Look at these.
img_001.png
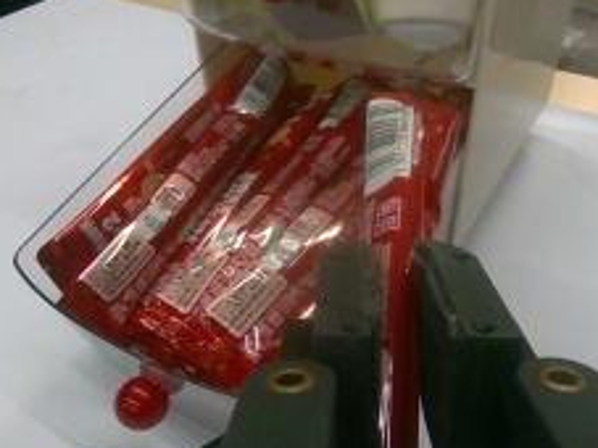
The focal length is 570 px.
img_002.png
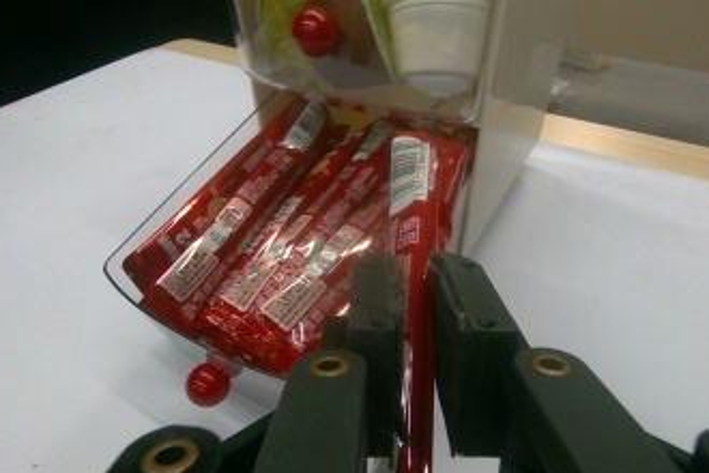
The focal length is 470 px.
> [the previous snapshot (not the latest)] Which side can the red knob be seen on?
left
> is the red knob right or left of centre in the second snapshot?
left
